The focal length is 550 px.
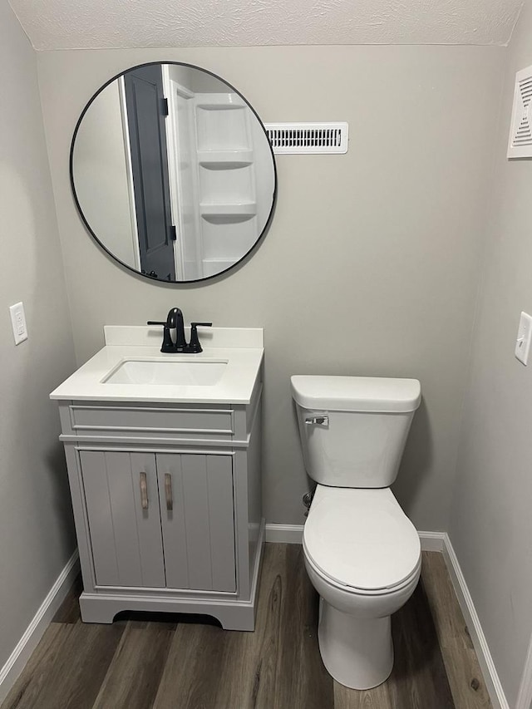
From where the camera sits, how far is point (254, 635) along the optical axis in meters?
1.91

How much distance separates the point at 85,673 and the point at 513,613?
1319mm

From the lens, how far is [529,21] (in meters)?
1.51

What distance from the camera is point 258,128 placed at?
71.7 inches

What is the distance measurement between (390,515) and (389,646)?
1.33 feet

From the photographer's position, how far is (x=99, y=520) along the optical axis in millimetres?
1832

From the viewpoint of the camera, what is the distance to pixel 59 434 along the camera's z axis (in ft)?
6.79

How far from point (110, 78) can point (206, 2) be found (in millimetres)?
411

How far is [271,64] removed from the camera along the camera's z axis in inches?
69.7

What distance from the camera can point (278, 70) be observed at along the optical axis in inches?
69.8

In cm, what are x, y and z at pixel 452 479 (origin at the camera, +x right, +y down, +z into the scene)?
(74, 49, 220)

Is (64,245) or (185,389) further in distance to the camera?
(64,245)

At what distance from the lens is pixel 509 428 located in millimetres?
1606

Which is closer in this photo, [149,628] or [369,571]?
[369,571]

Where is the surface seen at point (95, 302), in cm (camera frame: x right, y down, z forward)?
(-64, -20, 207)

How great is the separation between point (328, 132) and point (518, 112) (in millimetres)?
568

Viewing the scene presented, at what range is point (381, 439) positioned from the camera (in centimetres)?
190

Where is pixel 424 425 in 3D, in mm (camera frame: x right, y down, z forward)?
(610, 272, 2133)

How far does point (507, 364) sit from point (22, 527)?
1.60 meters

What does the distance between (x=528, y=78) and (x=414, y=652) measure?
1.78 m
